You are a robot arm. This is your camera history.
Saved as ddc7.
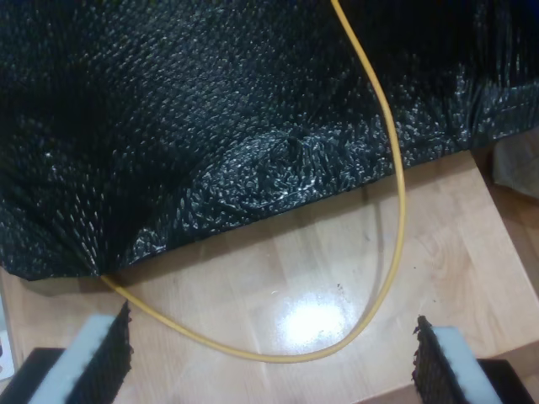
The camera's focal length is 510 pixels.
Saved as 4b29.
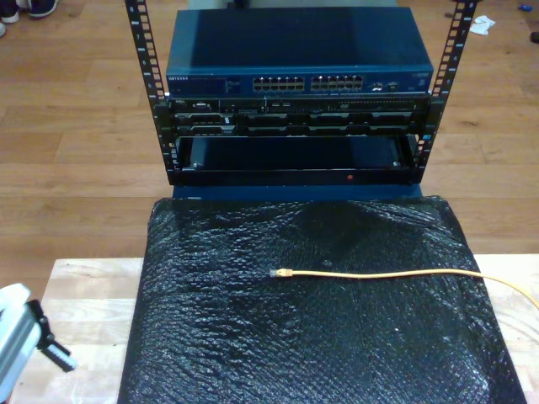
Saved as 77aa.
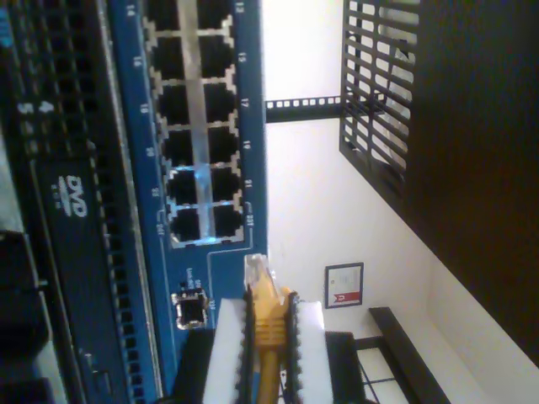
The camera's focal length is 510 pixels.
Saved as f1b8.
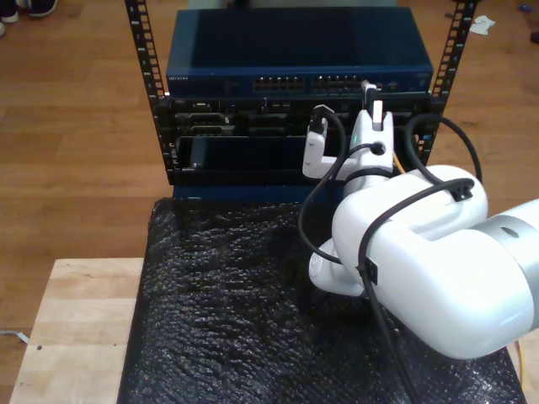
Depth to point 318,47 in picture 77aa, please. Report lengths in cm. approximately 211.8 cm
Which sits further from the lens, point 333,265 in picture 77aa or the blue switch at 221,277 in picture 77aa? point 333,265 in picture 77aa
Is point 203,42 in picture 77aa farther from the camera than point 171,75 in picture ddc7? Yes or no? no
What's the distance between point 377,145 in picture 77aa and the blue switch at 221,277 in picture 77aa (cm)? approximately 33.5 cm
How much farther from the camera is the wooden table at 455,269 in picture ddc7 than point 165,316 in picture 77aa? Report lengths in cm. 30.5 cm
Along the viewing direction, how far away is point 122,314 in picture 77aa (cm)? approximately 17.5 cm
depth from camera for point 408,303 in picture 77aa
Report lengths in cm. approximately 343.0 cm
